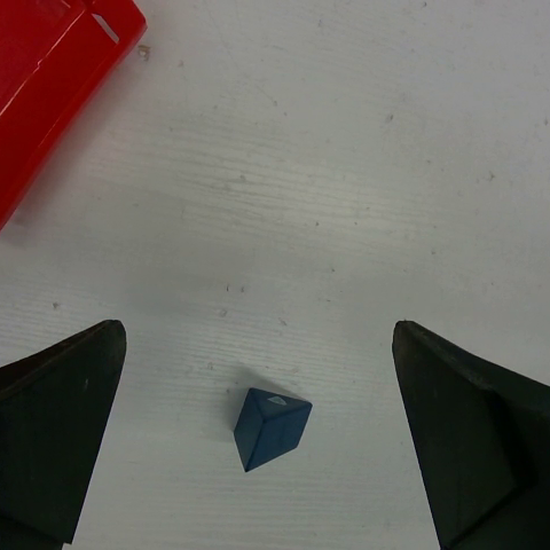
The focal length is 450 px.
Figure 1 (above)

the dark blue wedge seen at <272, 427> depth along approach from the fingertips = 13 mm
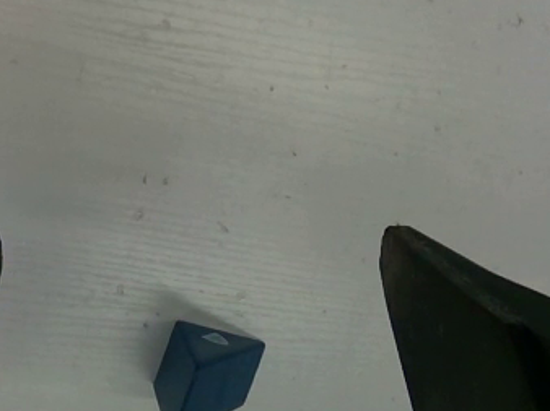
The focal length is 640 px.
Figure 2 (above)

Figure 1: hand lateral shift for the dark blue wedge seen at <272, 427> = right by 5 mm
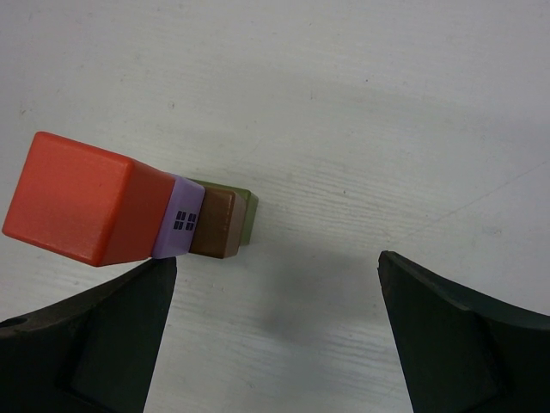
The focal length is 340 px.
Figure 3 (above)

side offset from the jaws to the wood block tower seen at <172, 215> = left by 36 mm
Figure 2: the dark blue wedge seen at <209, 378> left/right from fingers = right by 5 mm
